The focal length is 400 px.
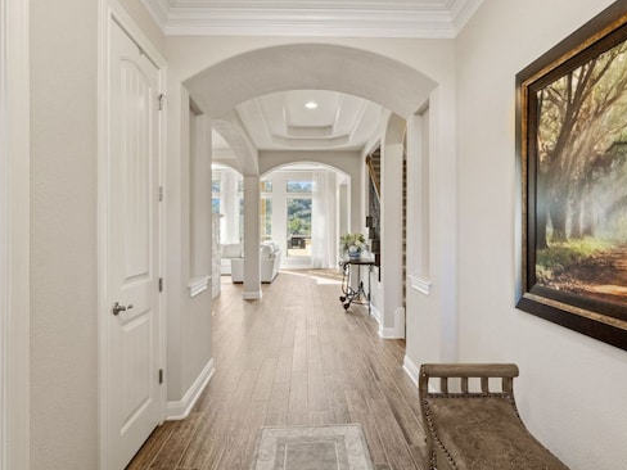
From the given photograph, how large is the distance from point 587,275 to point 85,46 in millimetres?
2234

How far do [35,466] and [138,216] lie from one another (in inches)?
49.9

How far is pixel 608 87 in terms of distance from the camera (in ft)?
4.45

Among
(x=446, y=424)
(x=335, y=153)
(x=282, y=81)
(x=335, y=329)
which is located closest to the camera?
(x=446, y=424)

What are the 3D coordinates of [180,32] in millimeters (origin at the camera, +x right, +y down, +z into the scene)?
(-937, -1425, 2777)

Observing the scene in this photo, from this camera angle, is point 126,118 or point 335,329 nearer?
point 126,118

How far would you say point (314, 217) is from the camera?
1225 cm

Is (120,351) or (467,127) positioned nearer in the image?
(120,351)

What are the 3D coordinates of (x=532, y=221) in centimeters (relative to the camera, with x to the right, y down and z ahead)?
(100, -6, 182)

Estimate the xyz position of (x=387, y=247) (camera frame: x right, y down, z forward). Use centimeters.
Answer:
(90, 15, 485)

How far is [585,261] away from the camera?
4.80 feet

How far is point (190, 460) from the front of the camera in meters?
2.26

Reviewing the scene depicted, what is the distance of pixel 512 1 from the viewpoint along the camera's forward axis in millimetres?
2055

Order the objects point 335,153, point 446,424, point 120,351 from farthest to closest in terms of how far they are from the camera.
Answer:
point 335,153
point 120,351
point 446,424

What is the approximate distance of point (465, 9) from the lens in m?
2.58

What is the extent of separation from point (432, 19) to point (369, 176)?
14.0 feet

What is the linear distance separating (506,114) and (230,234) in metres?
10.2

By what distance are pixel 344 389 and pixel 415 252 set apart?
1.37 metres

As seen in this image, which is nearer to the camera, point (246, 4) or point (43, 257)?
point (43, 257)

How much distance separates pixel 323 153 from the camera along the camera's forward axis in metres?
7.77

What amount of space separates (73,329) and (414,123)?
3016mm

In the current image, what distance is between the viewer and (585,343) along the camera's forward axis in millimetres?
1498

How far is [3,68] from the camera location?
1.25 metres
